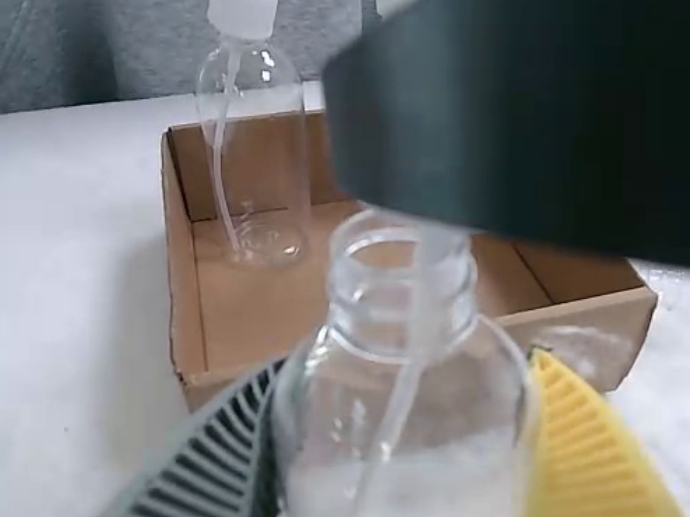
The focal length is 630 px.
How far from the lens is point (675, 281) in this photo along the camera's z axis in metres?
0.285

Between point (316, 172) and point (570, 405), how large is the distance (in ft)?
0.770

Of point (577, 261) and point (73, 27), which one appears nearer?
point (577, 261)

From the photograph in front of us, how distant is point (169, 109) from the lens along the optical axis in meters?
0.421

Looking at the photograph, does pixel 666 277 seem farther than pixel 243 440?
Yes

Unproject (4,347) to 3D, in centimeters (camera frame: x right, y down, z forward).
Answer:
(-13.8, 3.6, 26.5)

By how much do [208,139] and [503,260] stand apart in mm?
144

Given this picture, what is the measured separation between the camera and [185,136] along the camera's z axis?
0.292 metres

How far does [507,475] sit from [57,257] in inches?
10.67

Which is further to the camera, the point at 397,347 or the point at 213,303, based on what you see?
the point at 213,303

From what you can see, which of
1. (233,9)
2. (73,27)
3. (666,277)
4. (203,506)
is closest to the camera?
(203,506)

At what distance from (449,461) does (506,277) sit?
0.662ft

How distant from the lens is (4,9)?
1.331ft

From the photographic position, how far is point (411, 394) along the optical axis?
0.313 feet

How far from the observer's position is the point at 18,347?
0.265 meters

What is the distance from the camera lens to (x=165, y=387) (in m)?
0.246

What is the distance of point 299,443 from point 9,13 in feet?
1.346

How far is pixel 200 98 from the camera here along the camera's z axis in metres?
0.254

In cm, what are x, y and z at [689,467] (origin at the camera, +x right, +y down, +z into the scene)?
(11.9, 7.2, 21.1)

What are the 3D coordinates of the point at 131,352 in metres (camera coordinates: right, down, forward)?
(-0.086, 0.038, 0.260)

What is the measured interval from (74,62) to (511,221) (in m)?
0.438

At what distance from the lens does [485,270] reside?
0.292 metres

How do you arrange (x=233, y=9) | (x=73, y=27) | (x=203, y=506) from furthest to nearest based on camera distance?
(x=73, y=27) → (x=233, y=9) → (x=203, y=506)
